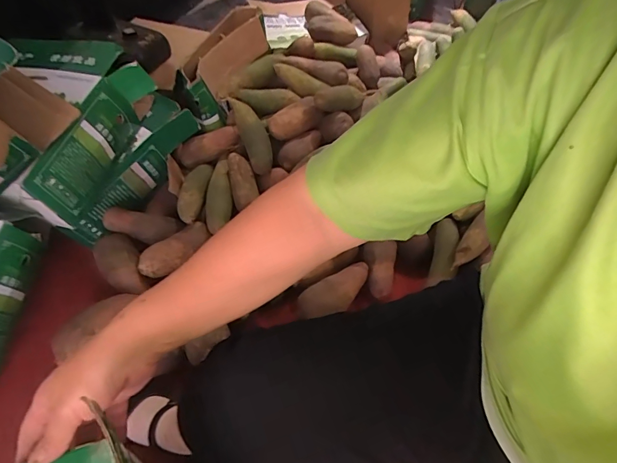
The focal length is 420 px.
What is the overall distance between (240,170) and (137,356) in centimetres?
63.7

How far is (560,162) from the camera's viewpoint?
0.21m

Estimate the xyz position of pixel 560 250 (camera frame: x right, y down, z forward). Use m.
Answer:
(0.139, 0.010, 0.229)

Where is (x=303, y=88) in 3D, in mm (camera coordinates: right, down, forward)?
(-12, -365, 1064)

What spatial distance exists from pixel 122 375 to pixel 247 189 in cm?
61.1

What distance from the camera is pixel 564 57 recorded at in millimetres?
203

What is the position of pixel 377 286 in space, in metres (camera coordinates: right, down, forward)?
(0.136, 0.109, 0.821)

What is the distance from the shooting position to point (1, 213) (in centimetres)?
73.6

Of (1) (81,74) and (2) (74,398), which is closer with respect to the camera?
(2) (74,398)

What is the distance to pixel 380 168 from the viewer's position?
28.2 centimetres

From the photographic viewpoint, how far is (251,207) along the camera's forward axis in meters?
0.34

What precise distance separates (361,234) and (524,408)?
0.17m

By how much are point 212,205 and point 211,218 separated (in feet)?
0.12

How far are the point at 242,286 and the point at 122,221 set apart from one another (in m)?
0.63

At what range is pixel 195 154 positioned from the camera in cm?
95.6

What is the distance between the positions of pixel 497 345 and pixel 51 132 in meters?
0.71

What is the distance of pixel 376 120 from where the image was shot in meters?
0.30

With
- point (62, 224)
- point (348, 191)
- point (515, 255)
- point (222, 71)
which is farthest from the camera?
point (222, 71)

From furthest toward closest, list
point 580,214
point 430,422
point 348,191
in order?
point 430,422 > point 348,191 > point 580,214

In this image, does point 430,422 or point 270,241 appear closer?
point 270,241

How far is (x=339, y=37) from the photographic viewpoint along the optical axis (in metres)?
1.34

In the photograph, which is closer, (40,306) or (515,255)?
(515,255)

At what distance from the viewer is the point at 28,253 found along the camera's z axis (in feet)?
2.41
